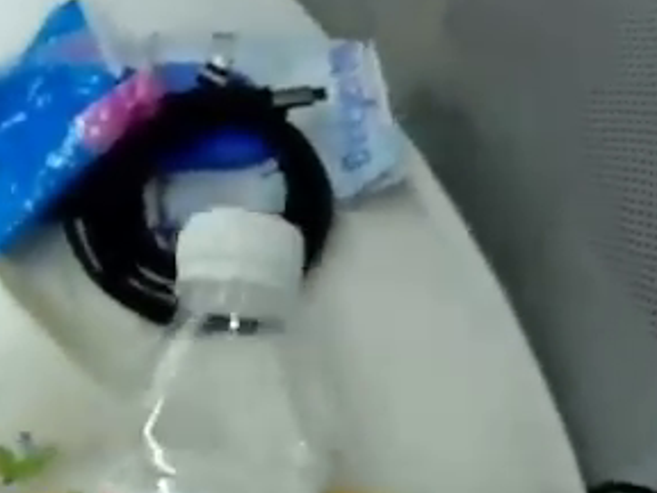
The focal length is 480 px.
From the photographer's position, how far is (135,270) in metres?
0.18

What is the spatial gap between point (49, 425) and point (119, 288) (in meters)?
0.07

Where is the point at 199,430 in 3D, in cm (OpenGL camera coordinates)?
(-2.4, -3.6, -8.8)

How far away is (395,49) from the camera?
29.1 centimetres

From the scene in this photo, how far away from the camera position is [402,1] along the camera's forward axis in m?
0.28

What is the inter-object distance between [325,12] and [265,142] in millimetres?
169

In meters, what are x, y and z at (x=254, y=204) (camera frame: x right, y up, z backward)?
(-0.032, 0.018, -0.208)

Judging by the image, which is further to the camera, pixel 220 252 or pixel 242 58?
pixel 242 58

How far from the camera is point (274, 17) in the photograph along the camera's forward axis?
29.5cm

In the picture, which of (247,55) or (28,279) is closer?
(28,279)

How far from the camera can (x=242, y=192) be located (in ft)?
0.69

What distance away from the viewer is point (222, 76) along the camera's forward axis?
0.723 ft

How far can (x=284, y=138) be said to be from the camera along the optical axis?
0.21 meters

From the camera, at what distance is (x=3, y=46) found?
0.27 m

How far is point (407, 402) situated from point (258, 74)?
0.590 ft

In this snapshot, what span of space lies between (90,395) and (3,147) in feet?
0.40

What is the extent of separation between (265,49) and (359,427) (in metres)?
0.20

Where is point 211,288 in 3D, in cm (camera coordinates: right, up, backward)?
(-2.4, -0.9, -9.7)

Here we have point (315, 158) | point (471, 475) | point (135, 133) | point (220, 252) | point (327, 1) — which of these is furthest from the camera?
point (327, 1)

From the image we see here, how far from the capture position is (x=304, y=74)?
0.25 metres

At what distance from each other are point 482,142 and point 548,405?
0.14 meters

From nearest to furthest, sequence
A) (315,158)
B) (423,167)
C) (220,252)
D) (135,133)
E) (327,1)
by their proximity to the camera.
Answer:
(220,252) < (135,133) < (315,158) < (423,167) < (327,1)

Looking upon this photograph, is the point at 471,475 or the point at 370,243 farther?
the point at 370,243
